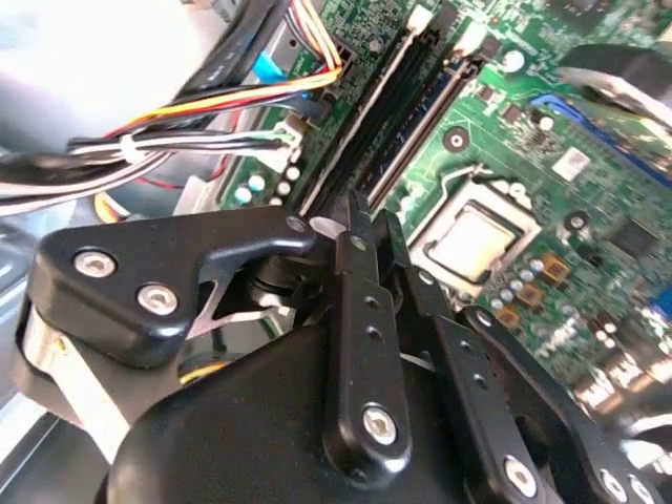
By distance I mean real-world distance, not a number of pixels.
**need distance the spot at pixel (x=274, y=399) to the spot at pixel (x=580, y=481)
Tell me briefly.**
roughly 0.062 meters

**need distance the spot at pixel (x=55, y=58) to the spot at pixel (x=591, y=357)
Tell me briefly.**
roughly 0.337 meters

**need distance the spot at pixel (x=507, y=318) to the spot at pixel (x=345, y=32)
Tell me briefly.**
roughly 0.167 meters

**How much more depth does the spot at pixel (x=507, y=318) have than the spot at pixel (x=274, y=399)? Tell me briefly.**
My estimate is 0.159 meters.

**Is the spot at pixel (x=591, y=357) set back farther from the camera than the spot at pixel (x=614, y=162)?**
Yes.

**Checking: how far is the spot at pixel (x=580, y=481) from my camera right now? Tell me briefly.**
It's roughly 0.080 meters from the lens.

